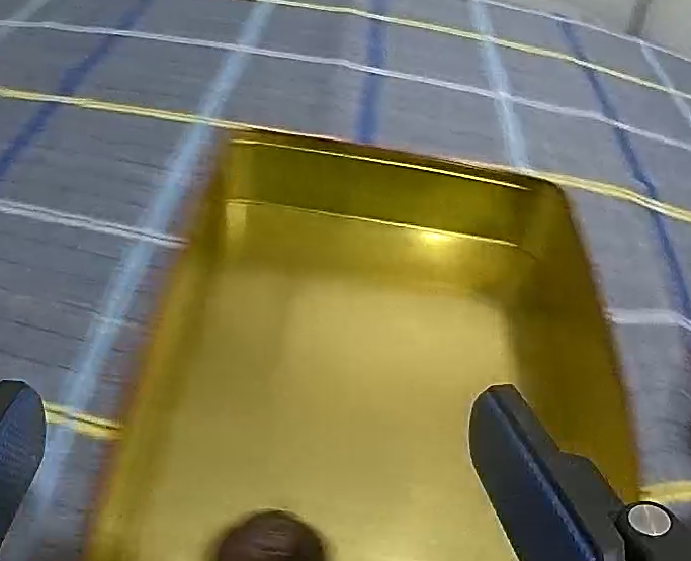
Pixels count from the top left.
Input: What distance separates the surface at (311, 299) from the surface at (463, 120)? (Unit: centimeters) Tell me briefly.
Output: Best guess: 20.7 cm.
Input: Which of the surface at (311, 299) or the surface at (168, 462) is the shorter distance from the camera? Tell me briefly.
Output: Closer: the surface at (168, 462)
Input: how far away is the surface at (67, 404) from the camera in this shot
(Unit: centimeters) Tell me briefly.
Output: About 22.8 cm from the camera.
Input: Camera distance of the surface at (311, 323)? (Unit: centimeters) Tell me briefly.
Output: About 27.8 cm.
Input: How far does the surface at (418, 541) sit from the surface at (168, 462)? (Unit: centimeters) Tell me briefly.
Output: Roughly 9.8 cm.
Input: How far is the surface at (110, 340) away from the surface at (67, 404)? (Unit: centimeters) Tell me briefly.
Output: Approximately 3.7 cm.
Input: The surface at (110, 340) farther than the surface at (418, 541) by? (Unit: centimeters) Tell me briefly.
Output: Estimated 3.5 cm.
